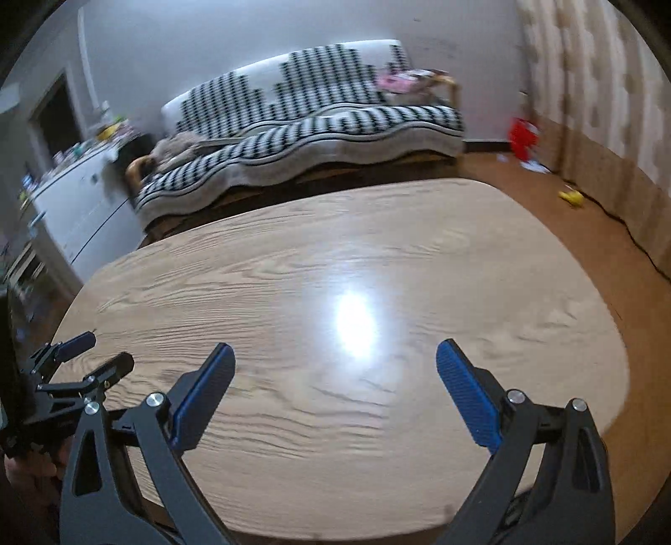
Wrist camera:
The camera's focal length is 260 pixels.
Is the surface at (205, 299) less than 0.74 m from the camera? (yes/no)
Yes.
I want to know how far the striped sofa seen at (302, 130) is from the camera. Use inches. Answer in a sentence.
The range from the camera to the striped sofa seen at (302, 130) is 37.1 in.
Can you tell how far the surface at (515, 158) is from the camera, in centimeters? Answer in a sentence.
The distance from the camera to the surface at (515, 158) is 157.8 cm.
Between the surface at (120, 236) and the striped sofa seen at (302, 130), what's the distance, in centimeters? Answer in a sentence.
A straight line from the surface at (120, 236) to the striped sofa seen at (302, 130) would be 135.8 cm long.
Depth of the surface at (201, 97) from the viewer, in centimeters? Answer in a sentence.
In camera coordinates, the surface at (201, 97) has a depth of 112.5 cm.
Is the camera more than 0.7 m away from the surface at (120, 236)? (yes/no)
Yes.
